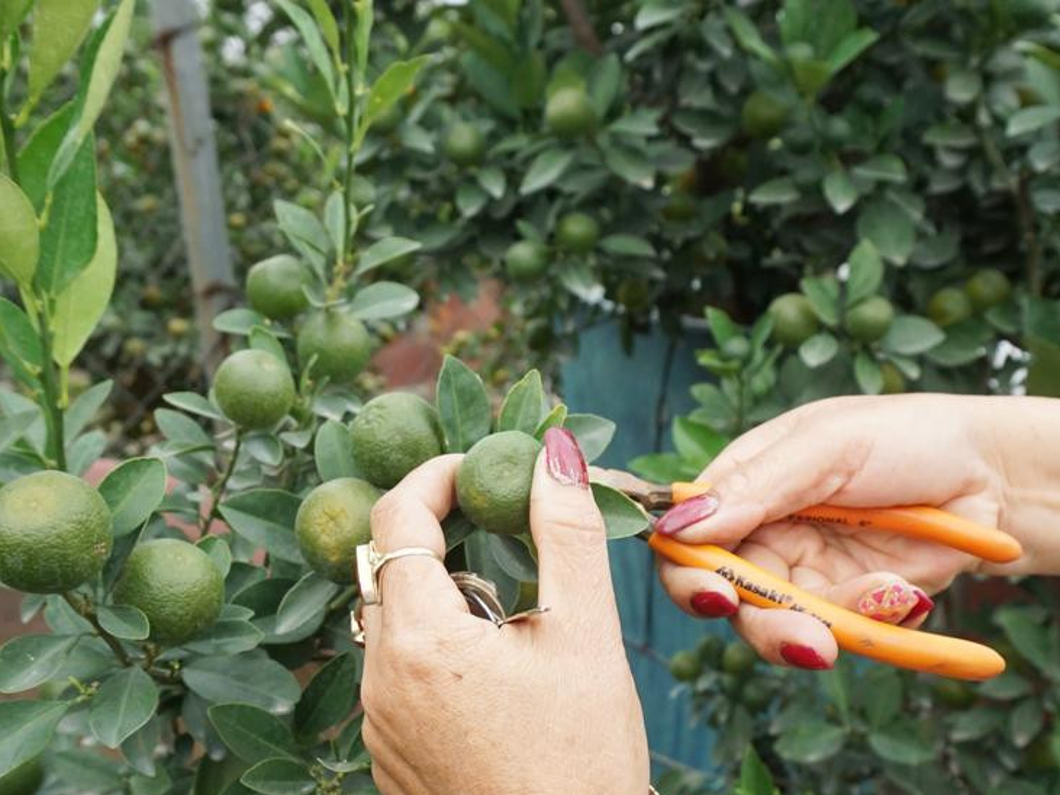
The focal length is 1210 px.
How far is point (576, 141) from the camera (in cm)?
64.9
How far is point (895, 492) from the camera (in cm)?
51.2
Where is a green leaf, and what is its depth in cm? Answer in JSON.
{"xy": [86, 295], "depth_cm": 41.0}
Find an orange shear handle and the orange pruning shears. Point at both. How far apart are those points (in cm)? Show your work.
Orange shear handle: pixel (837, 618), depth ≈ 44.8 cm
Orange pruning shears: pixel (820, 608), depth ≈ 45.1 cm
Difference in the image plane ≈ 0.7 cm
Depth difference = 45.1 − 44.8 = 0.3 cm
Distance = √(difference in the image plane² + depth difference²) = √(0.7² + 0.3²) = 0.8 cm
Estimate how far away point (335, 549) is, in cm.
38.0
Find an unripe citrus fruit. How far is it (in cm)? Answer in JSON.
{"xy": [45, 531], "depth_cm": 34.2}
